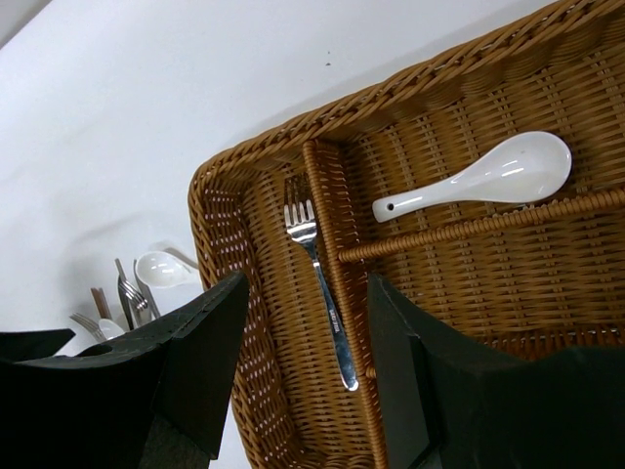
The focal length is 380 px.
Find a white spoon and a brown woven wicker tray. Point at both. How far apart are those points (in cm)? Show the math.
White spoon: at (525, 168), depth ≈ 23.5 cm
Brown woven wicker tray: at (525, 278), depth ≈ 26.1 cm
Offset across the image ≈ 7.3 cm
Depth offset = 26.1 − 23.5 = 2.6 cm
Distance = √(offset across the image² + depth offset²) = √(7.3² + 2.6²) = 7.7 cm
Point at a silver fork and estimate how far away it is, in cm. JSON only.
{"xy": [300, 222], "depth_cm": 31.9}
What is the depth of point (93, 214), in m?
0.501
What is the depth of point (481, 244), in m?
0.272
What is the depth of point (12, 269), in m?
0.617
